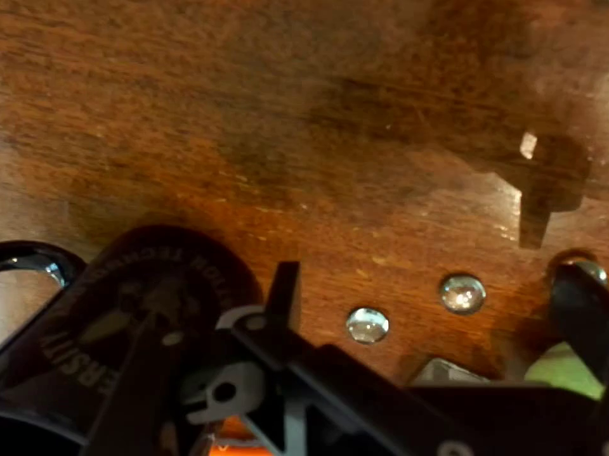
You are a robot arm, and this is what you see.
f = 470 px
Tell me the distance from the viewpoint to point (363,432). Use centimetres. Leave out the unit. 7.6
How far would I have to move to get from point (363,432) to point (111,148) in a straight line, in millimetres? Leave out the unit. 157
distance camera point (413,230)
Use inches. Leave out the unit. 7.1
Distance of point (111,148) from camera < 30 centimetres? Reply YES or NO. YES.
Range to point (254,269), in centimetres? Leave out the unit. 20.7
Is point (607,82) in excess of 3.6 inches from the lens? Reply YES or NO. YES.
